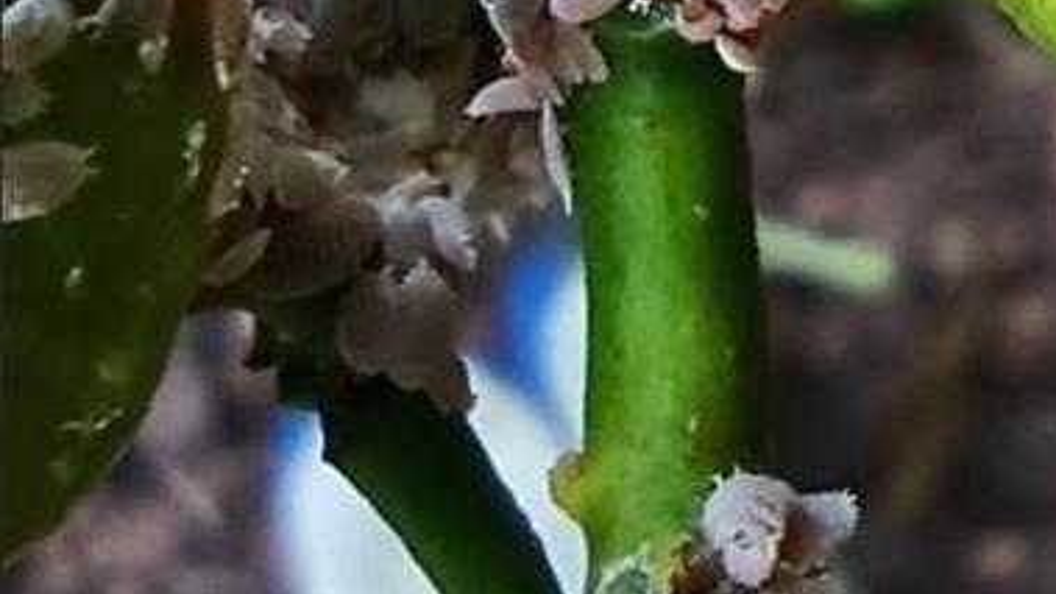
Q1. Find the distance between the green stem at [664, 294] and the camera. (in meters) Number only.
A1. 0.148

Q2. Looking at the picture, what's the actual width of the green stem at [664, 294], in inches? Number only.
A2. 0.2

